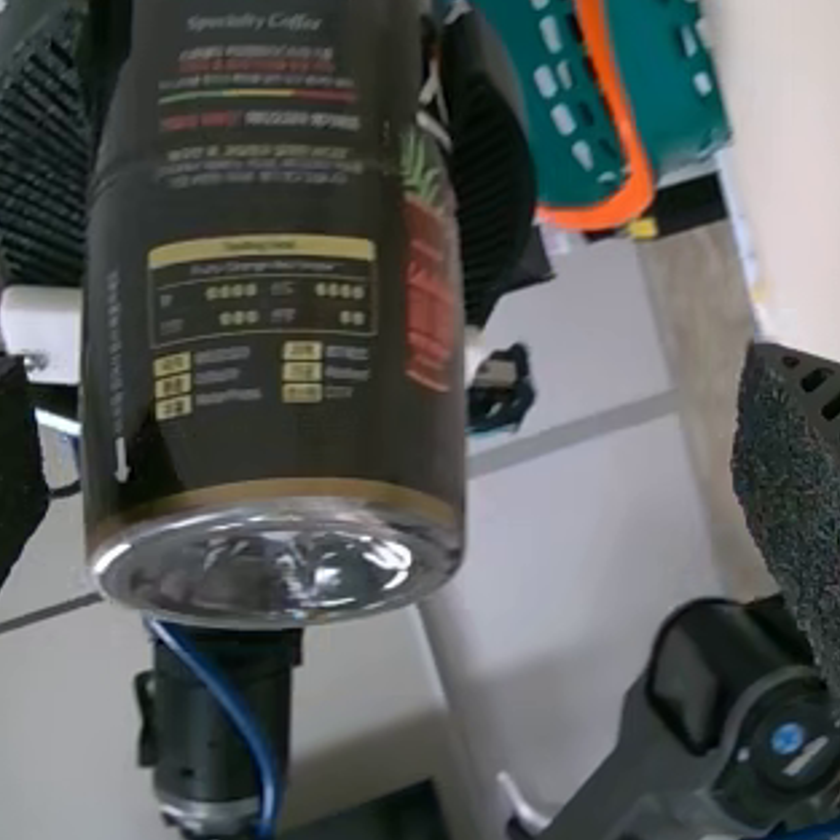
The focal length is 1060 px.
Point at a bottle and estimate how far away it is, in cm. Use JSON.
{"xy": [280, 264], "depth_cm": 15.9}
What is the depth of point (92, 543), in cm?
15.7
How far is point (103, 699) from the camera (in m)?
2.58
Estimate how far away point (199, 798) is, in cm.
41.8
